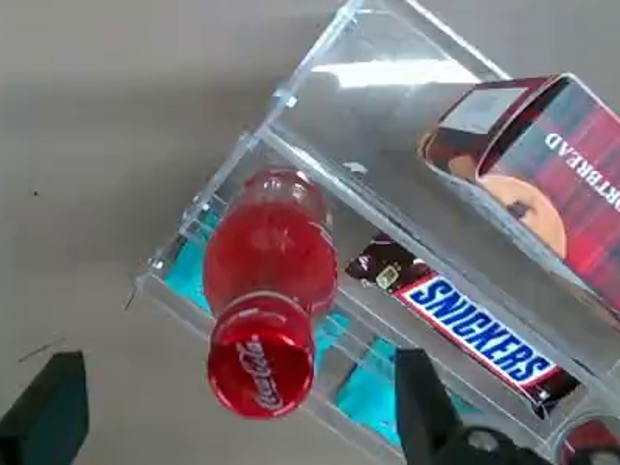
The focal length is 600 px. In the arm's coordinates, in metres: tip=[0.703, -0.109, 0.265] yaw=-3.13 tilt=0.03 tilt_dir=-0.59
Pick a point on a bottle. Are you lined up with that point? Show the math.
Bottle: at (271, 266)
Going straight down, the gripper lands at: (245, 359)
Offset right in the picture ≈ 0.005 m
Offset up in the picture ≈ 0.013 m
Picture right, in the arm's axes = (cos(yaw), sin(yaw)) = (cos(-3.13), sin(-3.13)) = (-1.000, -0.012)
Picture up, in the arm's axes = (-sin(yaw), cos(yaw)) = (0.012, -1.000)
Move = offset right × picture right + offset up × picture up = 0.005 × (-1.000, -0.012) + 0.013 × (0.012, -1.000) = (-0.005, -0.013) m
Goal = tip + move = (0.703, -0.109) + (-0.005, -0.013) = (0.698, -0.122) m
Distance to move = √((-0.005)² + (-0.013)²) = 0.014 m
Lined up (within 0.02 m)? 0.014 < 0.02, so yes
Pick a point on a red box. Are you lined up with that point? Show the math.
Red box: at (536, 142)
Going straight down, the gripper lands at: (245, 359)
Offset right in the picture ≈ 0.082 m
Offset up in the picture ≈ 0.054 m
Picture right, in the arm's axes = (cos(yaw), sin(yaw)) = (cos(-3.13), sin(-3.13)) = (-1.000, -0.012)
Picture up, in the arm's axes = (-sin(yaw), cos(yaw)) = (0.012, -1.000)
Move = offset right × picture right + offset up × picture up = 0.082 × (-1.000, -0.012) + 0.054 × (0.012, -1.000) = (-0.081, -0.055) m
Goal = tip + move = (0.703, -0.109) + (-0.081, -0.055) = (0.622, -0.164) m
Distance to move = √((-0.081)² + (-0.055)²) = 0.098 m
Lined up (within 0.02 m)? 0.098 ≥ 0.02, so no
